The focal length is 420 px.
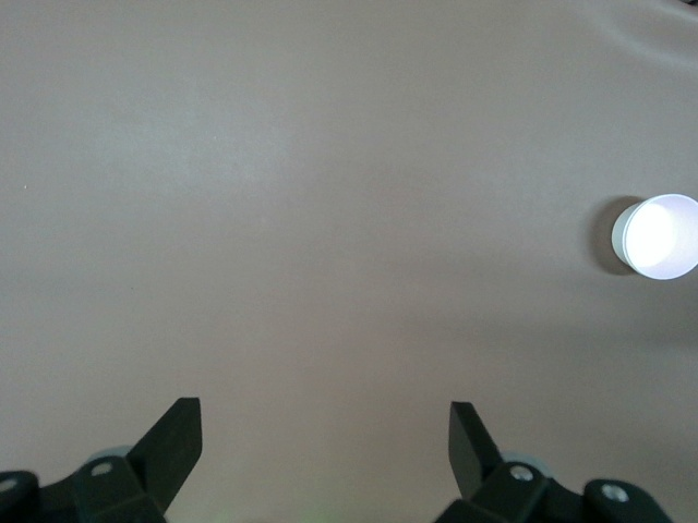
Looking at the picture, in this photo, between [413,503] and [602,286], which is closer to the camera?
[602,286]

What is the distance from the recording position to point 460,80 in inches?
23.48

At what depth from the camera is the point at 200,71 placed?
58.9 cm

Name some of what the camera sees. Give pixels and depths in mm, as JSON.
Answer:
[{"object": "pale pink bowl", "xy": [658, 236], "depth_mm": 610}]

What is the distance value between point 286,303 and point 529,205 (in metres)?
0.390

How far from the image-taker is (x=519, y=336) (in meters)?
0.649

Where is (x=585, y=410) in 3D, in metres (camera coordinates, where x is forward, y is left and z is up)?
(0.665, -0.369, -0.229)

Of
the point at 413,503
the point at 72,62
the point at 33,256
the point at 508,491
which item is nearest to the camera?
the point at 508,491

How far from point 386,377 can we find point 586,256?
35.4cm

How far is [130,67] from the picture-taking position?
1.924 feet

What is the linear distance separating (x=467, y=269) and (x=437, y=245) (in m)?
0.058

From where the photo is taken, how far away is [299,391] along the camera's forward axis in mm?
658

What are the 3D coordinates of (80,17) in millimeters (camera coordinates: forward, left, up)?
(576, 374, 341)

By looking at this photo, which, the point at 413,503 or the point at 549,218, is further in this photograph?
the point at 413,503

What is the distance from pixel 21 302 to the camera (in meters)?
0.632

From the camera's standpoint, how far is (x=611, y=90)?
601mm

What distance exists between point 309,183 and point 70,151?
1.134ft

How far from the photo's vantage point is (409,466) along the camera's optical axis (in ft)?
2.220
